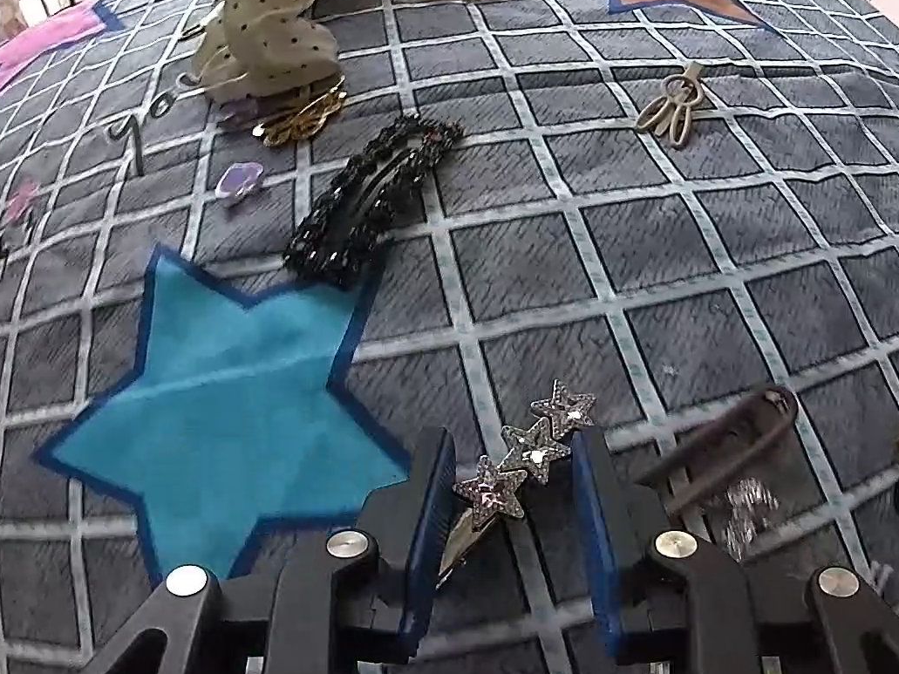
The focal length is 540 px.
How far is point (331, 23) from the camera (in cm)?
23.6
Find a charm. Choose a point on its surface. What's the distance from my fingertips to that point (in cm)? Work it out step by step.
Where the fingertips would meet: pixel (512, 445), depth ~ 13.1 cm
Charm: pixel (490, 493), depth ~ 12.0 cm
Ahead = object depth - fingertip depth = 12.0 - 13.1 = -1.1 cm
Right of the fingertips ~ -0.5 cm
Down from the fingertips ~ 0.9 cm
Straight-line distance = sqrt(ahead**2 + right**2 + down**2) = sqrt((-1.1)**2 + (-0.5)**2 + 0.9**2) = 1.5 cm
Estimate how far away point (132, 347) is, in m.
0.139
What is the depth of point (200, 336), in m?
0.143
